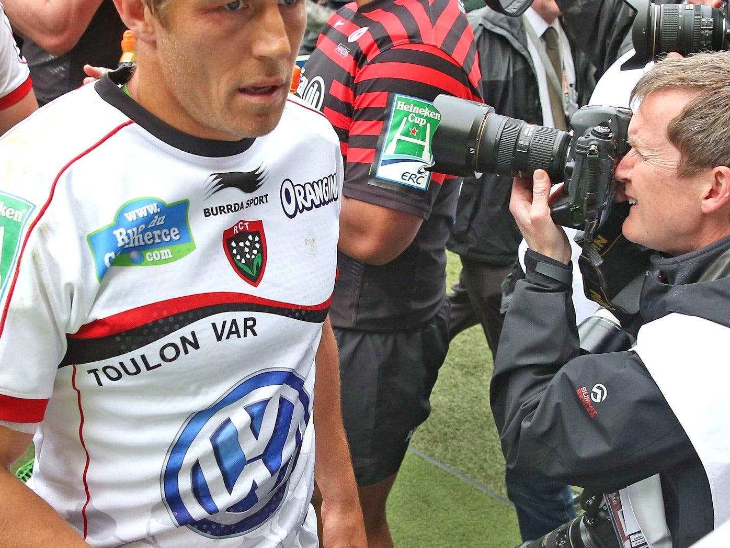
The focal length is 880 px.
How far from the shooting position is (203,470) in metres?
1.35

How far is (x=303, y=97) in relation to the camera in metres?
2.35

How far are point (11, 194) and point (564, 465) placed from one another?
110 centimetres

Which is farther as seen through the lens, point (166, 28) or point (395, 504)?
point (395, 504)

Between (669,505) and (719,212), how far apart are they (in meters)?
0.55

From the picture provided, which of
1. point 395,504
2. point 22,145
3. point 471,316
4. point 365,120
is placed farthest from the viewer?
point 471,316

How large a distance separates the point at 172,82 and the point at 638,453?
3.34 feet

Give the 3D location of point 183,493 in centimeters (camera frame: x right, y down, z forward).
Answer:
(-28, 34, 134)

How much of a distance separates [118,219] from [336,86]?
1125 mm

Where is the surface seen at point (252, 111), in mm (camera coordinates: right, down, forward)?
(-172, -248, 1323)

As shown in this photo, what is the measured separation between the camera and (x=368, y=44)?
221 centimetres

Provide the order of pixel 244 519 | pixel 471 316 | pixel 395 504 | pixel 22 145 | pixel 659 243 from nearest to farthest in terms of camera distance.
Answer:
pixel 22 145
pixel 244 519
pixel 659 243
pixel 395 504
pixel 471 316

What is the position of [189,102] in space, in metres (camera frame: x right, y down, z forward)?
(-0.27, -0.26, 1.31)

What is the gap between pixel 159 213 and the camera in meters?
1.27

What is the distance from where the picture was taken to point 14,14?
3078 mm

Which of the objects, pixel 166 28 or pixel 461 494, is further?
pixel 461 494

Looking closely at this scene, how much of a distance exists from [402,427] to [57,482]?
119cm

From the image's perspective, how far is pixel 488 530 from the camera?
3.20 meters

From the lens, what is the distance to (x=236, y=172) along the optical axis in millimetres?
1384

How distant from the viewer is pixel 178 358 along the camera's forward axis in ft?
4.22

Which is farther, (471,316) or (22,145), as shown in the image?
(471,316)

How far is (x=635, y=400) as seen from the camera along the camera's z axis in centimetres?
158

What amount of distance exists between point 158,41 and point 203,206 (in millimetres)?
261
